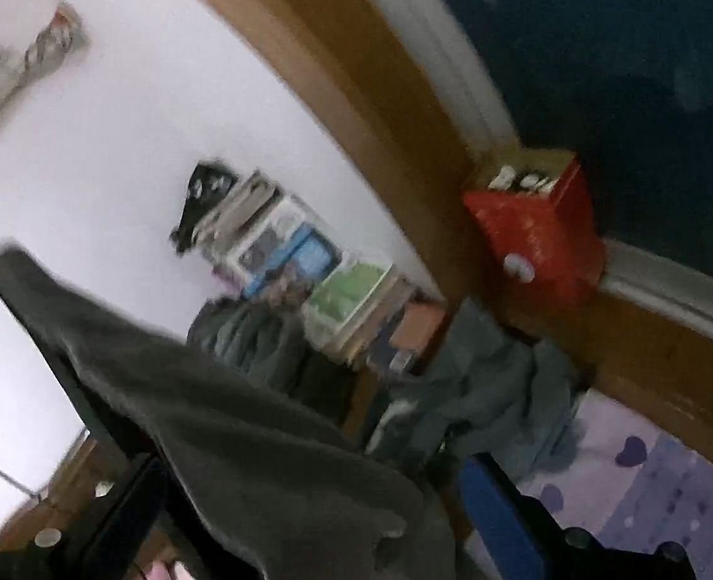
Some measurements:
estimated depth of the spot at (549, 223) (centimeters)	37
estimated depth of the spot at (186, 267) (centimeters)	109
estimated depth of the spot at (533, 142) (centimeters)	38
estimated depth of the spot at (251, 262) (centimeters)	84
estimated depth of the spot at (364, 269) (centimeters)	81
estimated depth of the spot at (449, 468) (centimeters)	48
